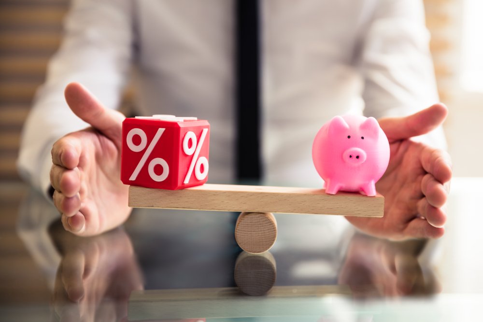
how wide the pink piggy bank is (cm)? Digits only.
6.0
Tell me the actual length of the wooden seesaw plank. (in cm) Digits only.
20.2
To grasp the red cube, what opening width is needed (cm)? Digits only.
5.8
